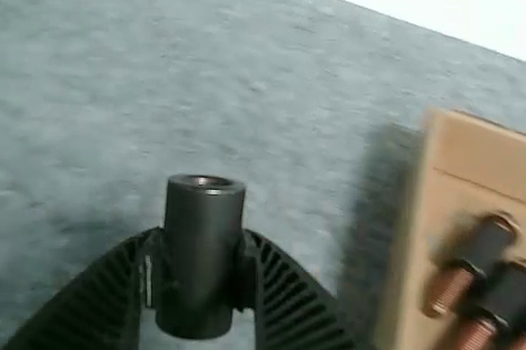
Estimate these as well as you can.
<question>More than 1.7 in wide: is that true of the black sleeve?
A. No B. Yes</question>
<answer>A. No</answer>
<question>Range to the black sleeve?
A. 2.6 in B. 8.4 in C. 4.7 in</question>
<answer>C. 4.7 in</answer>
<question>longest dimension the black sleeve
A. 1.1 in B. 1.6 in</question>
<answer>B. 1.6 in</answer>
